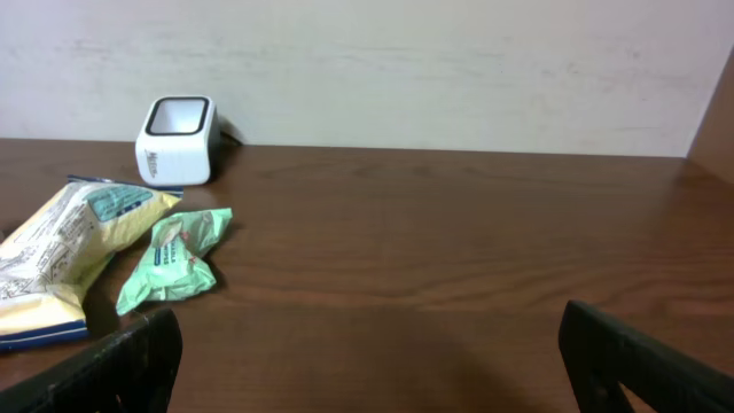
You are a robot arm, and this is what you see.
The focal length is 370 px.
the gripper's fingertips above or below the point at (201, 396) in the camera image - Above
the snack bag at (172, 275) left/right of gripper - Left
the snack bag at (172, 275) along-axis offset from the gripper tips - 17.8 cm
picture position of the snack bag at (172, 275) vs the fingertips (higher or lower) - Higher
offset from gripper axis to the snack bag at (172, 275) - Left: 15.7 cm, down: 10.7 cm
